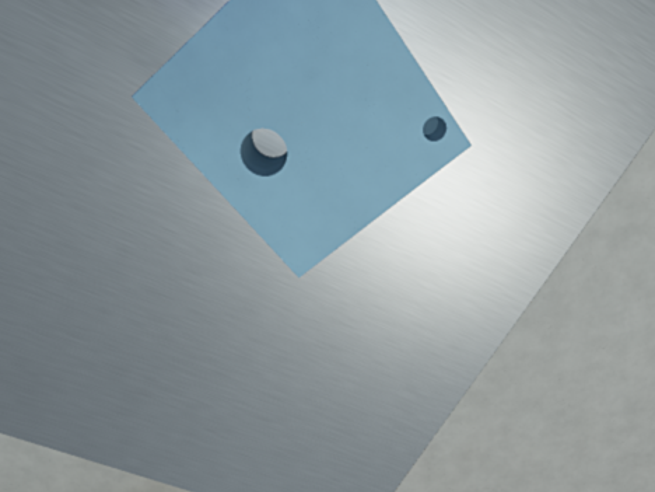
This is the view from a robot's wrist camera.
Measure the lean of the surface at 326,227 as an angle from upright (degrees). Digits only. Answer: 90
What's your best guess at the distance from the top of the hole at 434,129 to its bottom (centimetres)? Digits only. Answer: 2.8
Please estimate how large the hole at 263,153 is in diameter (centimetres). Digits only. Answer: 3.0
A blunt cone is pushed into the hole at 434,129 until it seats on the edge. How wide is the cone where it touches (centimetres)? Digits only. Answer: 1.5
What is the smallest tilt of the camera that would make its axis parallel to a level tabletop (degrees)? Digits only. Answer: 69
